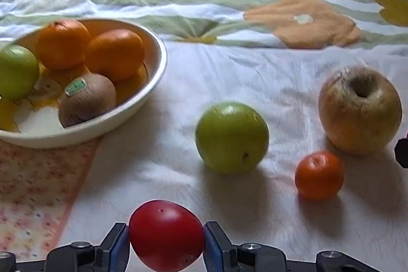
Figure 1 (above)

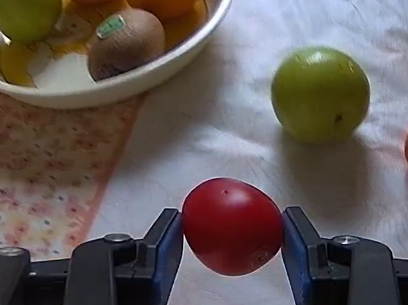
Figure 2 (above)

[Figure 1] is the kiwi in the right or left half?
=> left
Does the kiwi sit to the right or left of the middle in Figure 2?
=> left
